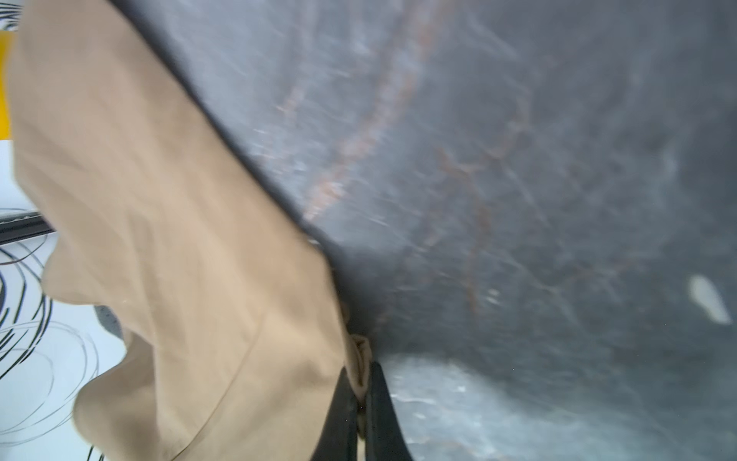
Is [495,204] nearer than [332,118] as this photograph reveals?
Yes

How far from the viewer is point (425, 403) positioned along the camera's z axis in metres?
0.100

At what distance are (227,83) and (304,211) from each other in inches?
2.36

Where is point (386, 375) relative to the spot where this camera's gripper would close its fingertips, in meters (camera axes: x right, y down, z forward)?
(0.010, 0.006, 0.013)

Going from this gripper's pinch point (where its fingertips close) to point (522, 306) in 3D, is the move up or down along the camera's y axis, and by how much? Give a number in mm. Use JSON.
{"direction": "up", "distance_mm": 32}

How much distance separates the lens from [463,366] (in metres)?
0.083

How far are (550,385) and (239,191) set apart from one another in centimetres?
12.8

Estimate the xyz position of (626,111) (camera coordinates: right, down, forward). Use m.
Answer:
(0.047, -0.020, 0.046)

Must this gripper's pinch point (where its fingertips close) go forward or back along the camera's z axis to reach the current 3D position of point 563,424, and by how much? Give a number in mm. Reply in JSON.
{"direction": "back", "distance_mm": 26}

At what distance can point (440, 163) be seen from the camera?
68 mm

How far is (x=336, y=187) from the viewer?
92 mm

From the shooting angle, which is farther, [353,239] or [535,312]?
[353,239]

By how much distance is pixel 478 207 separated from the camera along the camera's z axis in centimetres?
6.5

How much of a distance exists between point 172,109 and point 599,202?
0.164 metres

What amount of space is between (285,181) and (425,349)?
0.081m

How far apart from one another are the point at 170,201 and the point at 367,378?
0.131 m

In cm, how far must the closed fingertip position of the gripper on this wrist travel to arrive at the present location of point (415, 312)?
3.1

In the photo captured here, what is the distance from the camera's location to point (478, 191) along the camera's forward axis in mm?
64

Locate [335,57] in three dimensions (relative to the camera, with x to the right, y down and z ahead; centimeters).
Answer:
(-0.8, -4.8, 7.6)

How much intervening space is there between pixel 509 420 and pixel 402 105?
0.304 ft

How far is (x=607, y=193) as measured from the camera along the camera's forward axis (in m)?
0.050

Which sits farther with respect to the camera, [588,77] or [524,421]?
[524,421]

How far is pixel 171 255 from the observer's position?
0.511 ft

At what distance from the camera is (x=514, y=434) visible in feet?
0.261

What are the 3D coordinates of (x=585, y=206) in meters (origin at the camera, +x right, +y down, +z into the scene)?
(0.046, -0.005, 0.053)
